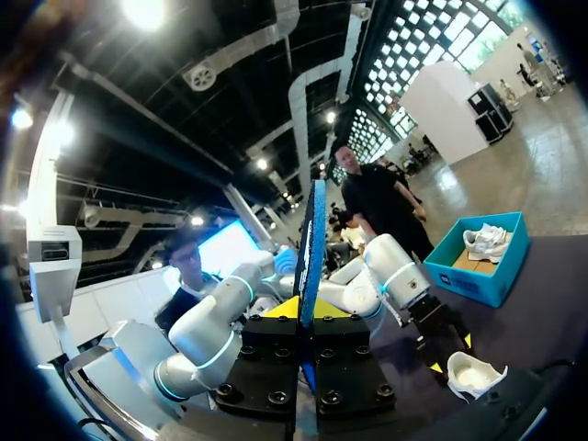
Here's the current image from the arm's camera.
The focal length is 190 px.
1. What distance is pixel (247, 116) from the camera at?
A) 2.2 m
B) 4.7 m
B
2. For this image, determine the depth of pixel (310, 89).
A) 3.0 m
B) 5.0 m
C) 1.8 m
B
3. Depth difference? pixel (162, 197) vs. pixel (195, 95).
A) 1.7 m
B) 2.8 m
A
